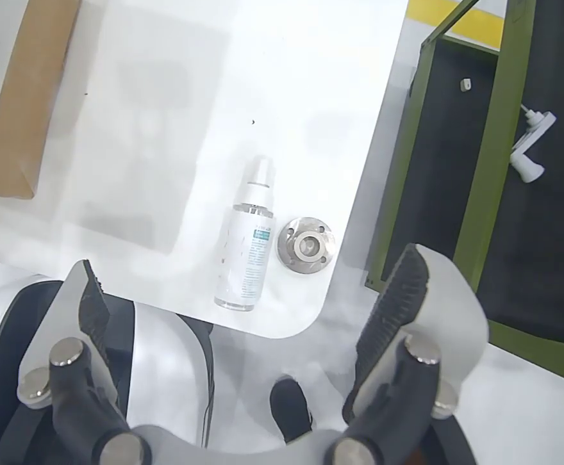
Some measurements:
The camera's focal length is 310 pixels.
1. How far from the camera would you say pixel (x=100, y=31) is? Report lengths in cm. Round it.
around 29 cm
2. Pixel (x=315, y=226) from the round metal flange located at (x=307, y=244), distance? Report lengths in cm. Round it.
around 2 cm
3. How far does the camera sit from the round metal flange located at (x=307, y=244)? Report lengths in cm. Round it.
around 31 cm
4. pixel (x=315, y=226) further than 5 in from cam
yes
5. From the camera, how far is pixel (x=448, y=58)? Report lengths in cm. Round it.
around 84 cm
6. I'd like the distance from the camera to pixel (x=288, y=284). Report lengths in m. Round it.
around 0.31 m
